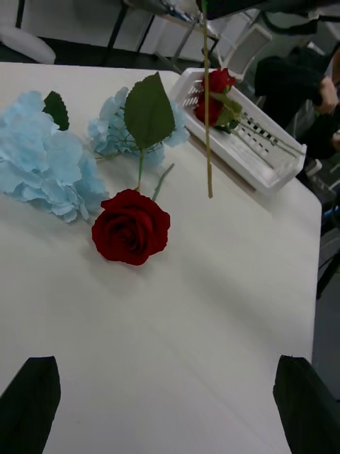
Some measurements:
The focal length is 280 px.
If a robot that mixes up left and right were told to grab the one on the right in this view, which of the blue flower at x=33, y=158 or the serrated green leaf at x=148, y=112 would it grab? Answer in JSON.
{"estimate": "the blue flower"}
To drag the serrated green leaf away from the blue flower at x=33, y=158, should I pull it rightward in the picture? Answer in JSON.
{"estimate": "yes"}
